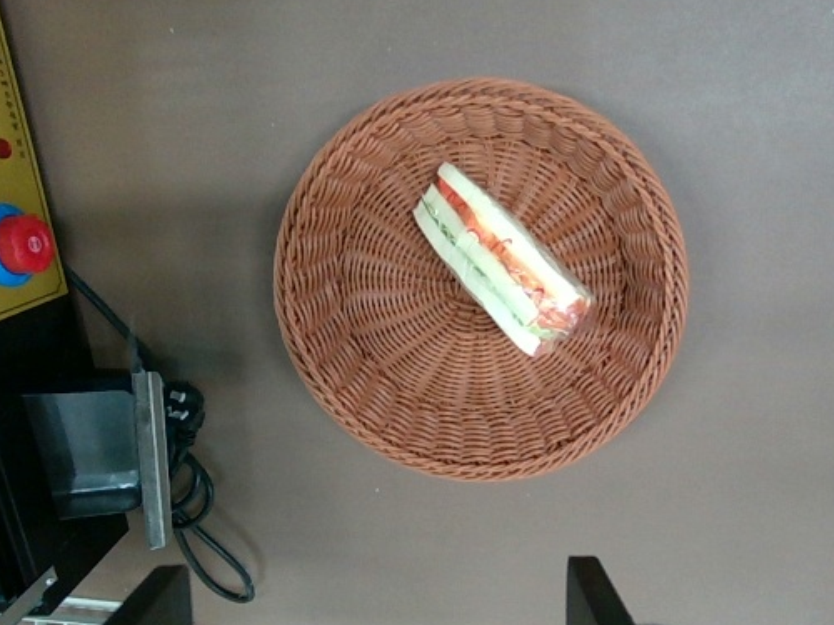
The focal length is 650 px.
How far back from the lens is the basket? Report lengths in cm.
50.8
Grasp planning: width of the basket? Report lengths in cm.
29.2
